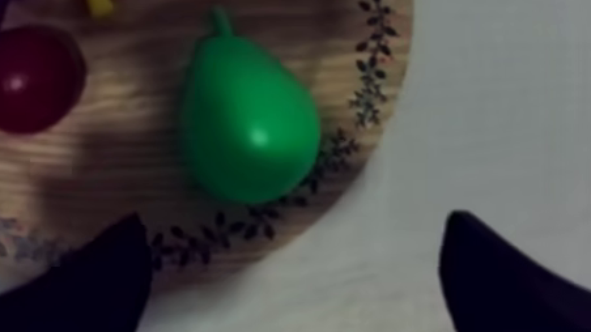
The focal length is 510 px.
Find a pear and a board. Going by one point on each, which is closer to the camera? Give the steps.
Pear: pixel (246, 124), depth ≈ 19.8 cm
Board: pixel (379, 26), depth ≈ 26.9 cm
Compare the depths: 19.8 < 26.9
Closer: pear
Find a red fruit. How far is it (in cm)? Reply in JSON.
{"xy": [26, 79], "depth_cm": 17.6}
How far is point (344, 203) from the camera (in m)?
0.28
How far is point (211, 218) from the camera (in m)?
0.24
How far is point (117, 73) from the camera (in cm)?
22.8
